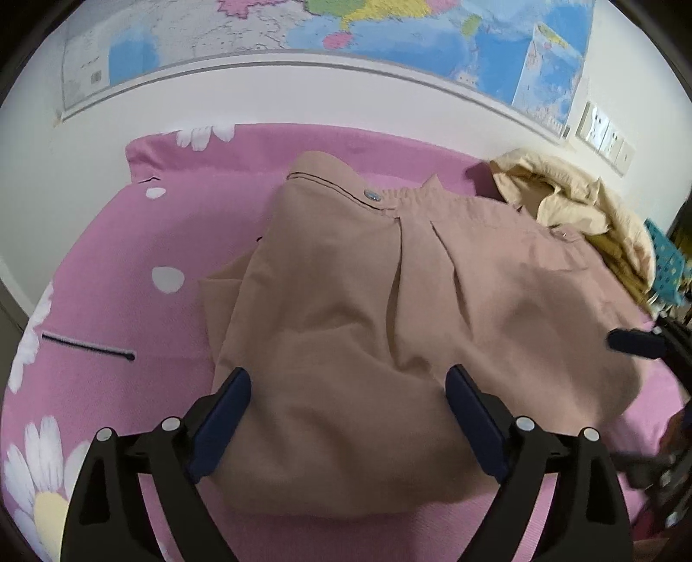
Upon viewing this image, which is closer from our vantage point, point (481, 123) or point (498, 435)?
point (498, 435)

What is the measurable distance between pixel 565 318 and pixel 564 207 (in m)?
0.25

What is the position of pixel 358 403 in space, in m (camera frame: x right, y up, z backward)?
(0.005, -0.044, -0.105)

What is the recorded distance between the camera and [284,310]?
137 mm

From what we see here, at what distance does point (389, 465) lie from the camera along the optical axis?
3.61 inches

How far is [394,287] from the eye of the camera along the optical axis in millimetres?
148

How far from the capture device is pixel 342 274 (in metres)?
0.14

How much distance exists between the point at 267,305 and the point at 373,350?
60 mm

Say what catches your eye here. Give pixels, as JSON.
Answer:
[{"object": "wall map", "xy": [302, 39]}, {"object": "pink flowered bed", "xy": [108, 259]}, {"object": "cream garment", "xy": [583, 202]}]

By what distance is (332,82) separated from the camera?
0.27m

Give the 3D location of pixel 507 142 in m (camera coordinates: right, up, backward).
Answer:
(0.271, 0.263, -0.329)

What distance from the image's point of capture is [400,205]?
210 mm

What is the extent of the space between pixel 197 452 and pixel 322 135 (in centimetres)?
37.3

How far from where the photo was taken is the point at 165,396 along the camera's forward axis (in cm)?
11.7

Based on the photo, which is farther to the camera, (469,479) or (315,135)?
(315,135)

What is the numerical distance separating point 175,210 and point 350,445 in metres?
0.26

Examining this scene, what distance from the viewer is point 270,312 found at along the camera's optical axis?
13.5cm

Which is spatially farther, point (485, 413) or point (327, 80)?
point (327, 80)
